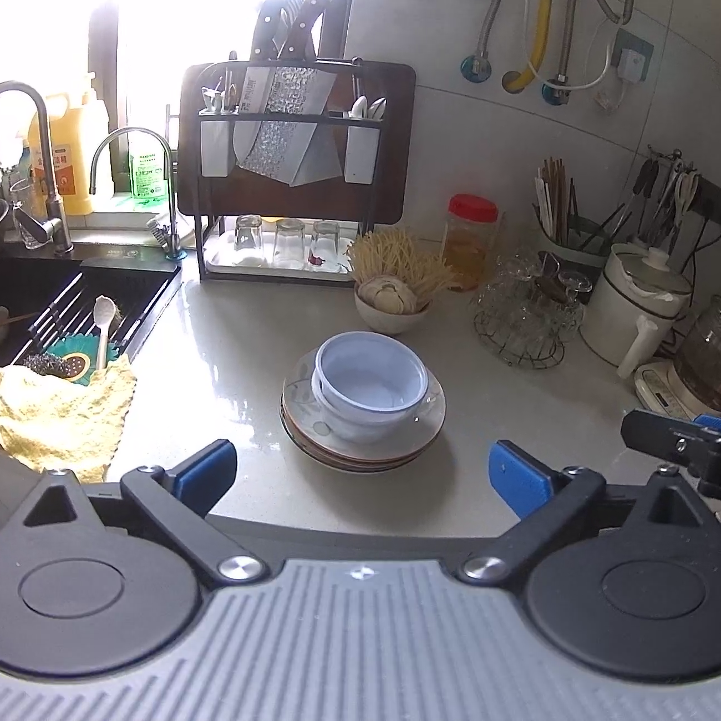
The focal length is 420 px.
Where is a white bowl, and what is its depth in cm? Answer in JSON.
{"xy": [366, 371], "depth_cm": 48.4}
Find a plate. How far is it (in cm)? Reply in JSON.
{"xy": [415, 431], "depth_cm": 43.5}
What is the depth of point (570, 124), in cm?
64.0
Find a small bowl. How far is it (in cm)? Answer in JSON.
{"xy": [397, 324], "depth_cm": 58.5}
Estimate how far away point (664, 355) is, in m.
0.69
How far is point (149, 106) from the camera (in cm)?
71.8
